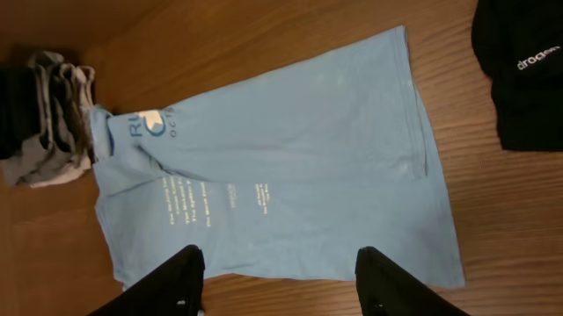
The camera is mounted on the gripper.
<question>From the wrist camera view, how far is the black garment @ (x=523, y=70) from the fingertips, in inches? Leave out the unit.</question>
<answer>14.1</answer>
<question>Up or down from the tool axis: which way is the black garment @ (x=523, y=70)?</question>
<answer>up</answer>
